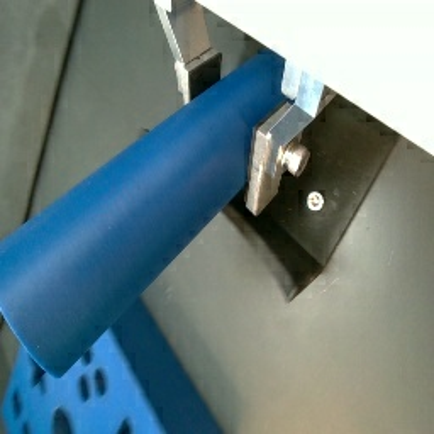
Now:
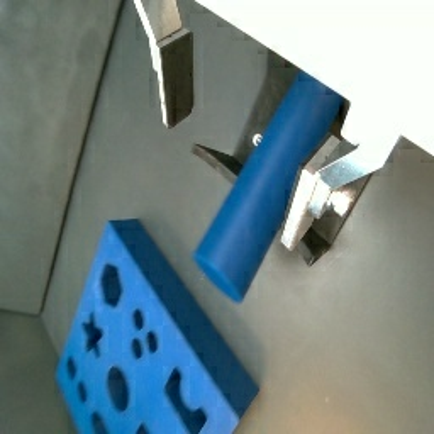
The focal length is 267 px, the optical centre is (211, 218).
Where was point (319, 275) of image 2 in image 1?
[309, 306]
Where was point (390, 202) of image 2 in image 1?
[404, 212]
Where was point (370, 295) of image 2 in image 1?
[376, 338]
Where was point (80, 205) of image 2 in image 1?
[41, 211]
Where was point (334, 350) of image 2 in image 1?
[328, 407]
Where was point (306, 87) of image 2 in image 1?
hidden
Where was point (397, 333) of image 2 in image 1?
[416, 393]
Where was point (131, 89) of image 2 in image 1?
[95, 76]
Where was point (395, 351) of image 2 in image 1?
[414, 420]
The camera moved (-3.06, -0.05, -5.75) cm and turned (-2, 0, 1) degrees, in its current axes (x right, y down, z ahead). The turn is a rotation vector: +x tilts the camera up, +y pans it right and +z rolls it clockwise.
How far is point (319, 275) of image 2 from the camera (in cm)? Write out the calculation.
In image 1: (309, 306)
Lens distortion: small, but non-square pixels can throw off triangulation
Depth ≈ 24.7 cm
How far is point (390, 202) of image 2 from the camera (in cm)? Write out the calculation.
In image 1: (404, 212)
Lens distortion: small
With the camera's turn undone = (404, 212) rotated by (2, 0, -1) degrees = (404, 199)
Shift in x = 404 - 390 = 14 px
Pixels from centre = 404 - 211 = 193 px
Depth = (focal length · move right - pixels from centre · move ahead) / shift = (267 · (-3.06) - 193 · (-5.75)) / 14 = (-817.02 - (-1109.75)) / 14 = 292.73 / 14 = 20.9 cm
